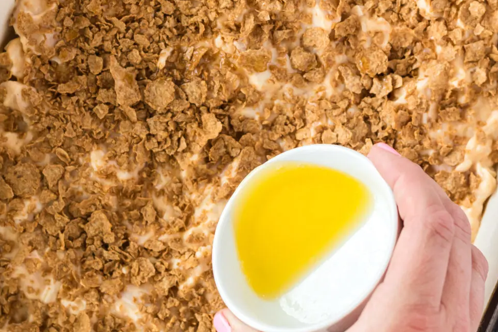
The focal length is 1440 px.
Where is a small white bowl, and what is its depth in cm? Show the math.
Position in the image: (330, 278)
Edge pixels: (256, 328), (380, 175)
Span in the image = √((380 − 256)² + (328 − 175)²) = 197 px
True span ≈ 7.1 cm
Depth = focal length × true span ÷ span in the image = 1440 × 7.1 ÷ 197 = 51.9 cm
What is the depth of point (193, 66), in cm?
59.6
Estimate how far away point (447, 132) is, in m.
0.590
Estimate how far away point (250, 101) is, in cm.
59.7
